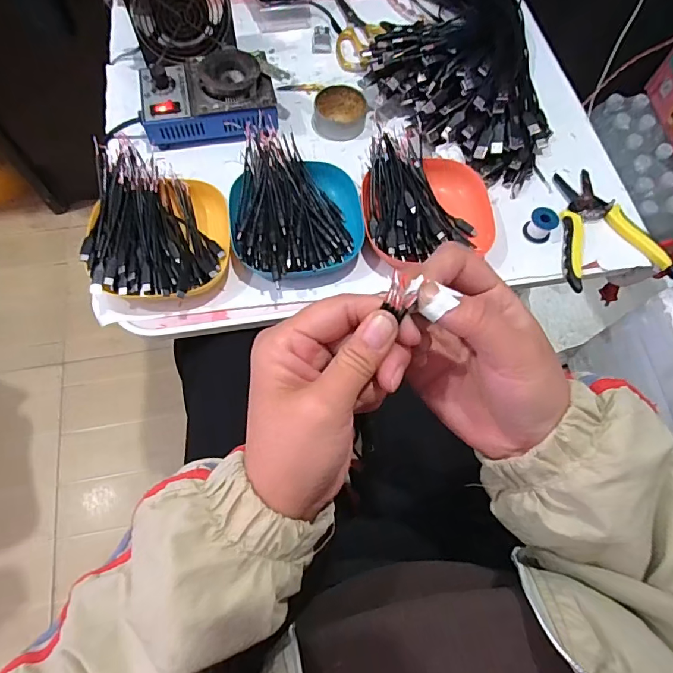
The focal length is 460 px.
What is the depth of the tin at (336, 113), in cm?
57.0
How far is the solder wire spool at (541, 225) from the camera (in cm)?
51.4
